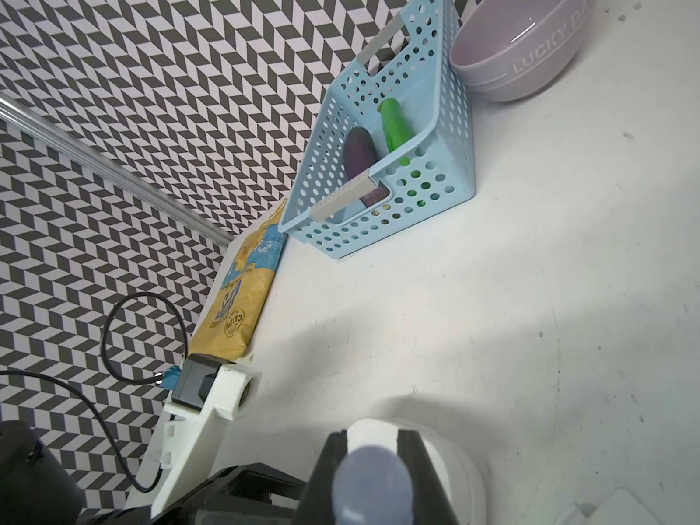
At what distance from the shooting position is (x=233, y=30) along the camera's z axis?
0.468m

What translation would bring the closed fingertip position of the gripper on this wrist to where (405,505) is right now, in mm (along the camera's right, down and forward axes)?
(9, -7, -34)

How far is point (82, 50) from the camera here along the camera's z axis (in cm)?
51.3

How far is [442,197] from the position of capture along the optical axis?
0.262 m

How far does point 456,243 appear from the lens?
0.810ft

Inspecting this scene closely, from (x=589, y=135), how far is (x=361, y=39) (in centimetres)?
36.9

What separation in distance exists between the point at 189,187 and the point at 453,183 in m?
0.692

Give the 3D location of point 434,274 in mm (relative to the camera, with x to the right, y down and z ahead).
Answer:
(73, 10, 248)

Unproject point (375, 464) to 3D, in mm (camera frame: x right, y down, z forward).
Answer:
(6, 43, 66)

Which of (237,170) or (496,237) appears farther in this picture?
(237,170)

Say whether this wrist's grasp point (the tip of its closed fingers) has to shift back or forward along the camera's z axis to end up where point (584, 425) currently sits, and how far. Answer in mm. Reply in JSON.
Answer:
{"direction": "forward", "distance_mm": 44}

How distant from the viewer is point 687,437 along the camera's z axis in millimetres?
114

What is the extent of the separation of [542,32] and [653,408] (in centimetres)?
23.4

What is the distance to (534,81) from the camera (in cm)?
24.6

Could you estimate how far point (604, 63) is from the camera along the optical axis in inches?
8.93

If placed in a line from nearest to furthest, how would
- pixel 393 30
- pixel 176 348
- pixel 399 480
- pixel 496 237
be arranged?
pixel 399 480, pixel 496 237, pixel 393 30, pixel 176 348

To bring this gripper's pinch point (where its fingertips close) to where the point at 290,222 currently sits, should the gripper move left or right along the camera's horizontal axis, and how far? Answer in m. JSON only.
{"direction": "left", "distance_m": 0.066}

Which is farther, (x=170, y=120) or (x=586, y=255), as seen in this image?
(x=170, y=120)

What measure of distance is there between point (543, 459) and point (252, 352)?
0.354 m

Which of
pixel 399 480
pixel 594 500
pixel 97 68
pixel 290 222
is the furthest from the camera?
pixel 97 68

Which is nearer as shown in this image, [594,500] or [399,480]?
[399,480]

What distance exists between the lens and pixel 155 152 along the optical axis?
667 mm

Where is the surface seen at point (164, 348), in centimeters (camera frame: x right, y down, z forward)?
(-42.1, 18.5, 66.5)

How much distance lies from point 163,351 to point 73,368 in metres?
0.149

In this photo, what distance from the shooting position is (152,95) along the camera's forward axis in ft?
1.850

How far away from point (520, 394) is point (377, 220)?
192 mm

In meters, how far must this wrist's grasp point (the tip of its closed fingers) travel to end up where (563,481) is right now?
0.114
